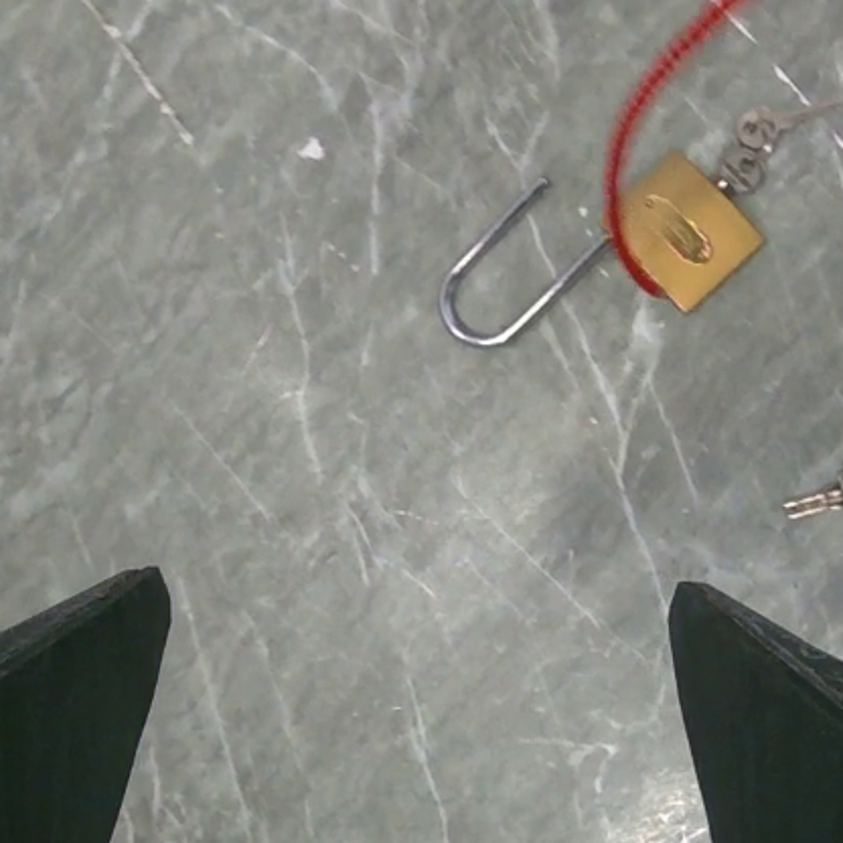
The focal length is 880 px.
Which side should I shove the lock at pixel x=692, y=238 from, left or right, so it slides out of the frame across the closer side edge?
left

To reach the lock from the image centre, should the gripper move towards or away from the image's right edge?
towards

